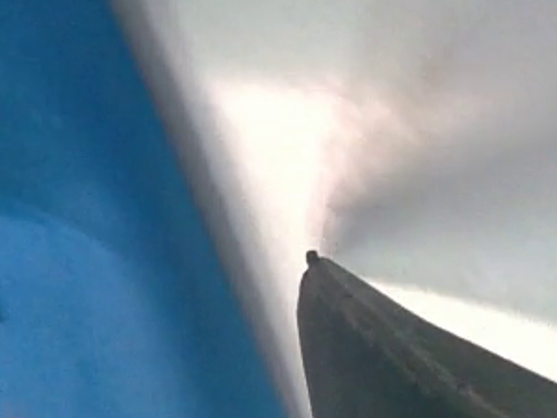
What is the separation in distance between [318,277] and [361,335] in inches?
1.02

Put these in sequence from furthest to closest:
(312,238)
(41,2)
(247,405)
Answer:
1. (247,405)
2. (312,238)
3. (41,2)

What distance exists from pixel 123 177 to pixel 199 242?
23 mm

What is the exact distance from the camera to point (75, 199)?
149 millimetres

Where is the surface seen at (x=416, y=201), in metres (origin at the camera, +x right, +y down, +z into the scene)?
(0.023, -0.001, 0.144)

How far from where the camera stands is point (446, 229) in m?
0.14

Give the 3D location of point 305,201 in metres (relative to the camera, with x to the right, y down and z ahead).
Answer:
(0.004, -0.001, 0.153)

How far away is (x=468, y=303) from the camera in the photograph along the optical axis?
152mm

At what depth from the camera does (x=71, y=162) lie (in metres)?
0.15

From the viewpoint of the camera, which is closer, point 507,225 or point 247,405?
point 507,225

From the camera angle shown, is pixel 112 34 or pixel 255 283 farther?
pixel 255 283

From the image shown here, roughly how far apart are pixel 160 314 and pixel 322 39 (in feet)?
0.20

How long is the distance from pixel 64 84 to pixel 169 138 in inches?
1.02

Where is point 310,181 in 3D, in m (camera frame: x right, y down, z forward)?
(0.005, -0.005, 0.151)

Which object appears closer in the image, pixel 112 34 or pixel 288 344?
pixel 112 34

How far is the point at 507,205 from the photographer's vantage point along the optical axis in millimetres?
138

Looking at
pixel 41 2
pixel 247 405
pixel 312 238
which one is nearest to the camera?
pixel 41 2

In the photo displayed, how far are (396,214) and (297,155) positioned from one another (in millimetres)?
20

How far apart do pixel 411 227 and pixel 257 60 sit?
0.04 meters

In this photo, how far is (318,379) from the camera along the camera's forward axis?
143 millimetres

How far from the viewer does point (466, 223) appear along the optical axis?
14.3 cm

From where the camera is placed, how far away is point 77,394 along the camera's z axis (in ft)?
0.58

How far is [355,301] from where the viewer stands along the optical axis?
0.12m
